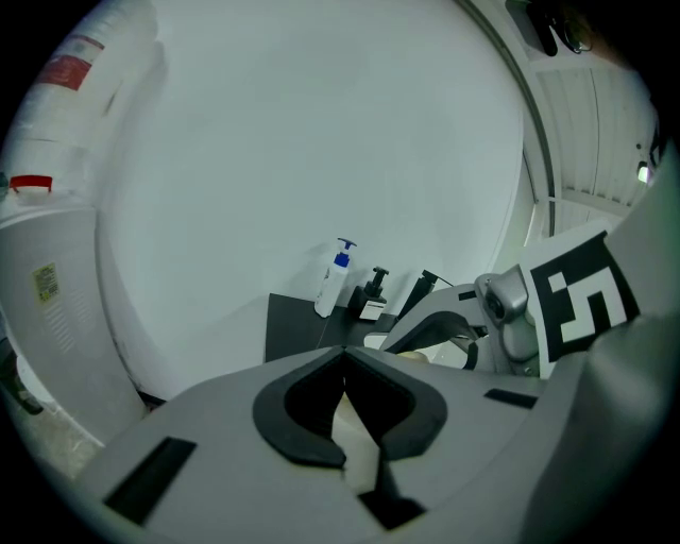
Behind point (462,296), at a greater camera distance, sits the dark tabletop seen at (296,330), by 14.8 cm.
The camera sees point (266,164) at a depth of 25.9 cm.
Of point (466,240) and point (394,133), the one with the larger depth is point (466,240).
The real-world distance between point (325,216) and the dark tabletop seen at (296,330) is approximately 23.8 cm.
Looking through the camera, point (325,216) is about 33.5 cm away.
